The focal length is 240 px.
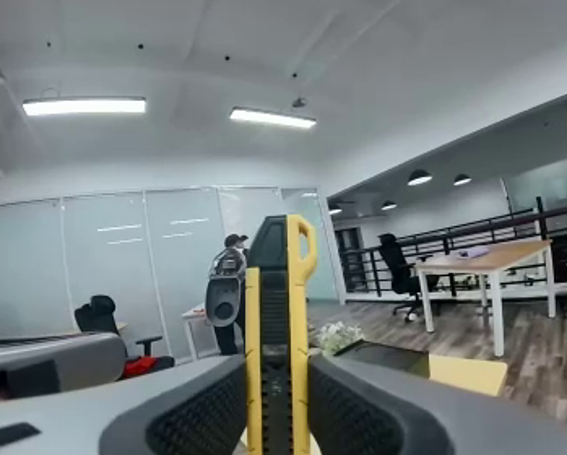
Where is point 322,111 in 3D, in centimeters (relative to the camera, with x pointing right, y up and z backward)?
(73.1, 217.0, -436.1)

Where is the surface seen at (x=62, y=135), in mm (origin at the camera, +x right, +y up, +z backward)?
(-3109, 1338, -2671)

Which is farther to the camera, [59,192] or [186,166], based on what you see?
[186,166]

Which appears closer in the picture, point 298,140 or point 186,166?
point 186,166

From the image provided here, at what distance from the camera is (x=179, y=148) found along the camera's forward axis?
362.3cm

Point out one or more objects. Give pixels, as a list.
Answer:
- knife [277,377]

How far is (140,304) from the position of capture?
112.72 inches

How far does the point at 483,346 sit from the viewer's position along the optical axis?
1.702 meters

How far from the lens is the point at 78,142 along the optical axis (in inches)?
110.38

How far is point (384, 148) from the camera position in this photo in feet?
12.461

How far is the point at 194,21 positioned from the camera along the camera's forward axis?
7.338ft

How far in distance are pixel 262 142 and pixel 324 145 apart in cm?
128.5

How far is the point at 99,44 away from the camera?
80.63 inches

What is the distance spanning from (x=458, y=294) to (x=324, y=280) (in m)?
2.566

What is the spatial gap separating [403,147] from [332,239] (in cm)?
221.7

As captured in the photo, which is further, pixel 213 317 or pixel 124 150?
pixel 124 150

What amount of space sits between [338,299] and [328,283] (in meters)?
0.388

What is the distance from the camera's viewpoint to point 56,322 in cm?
223.4
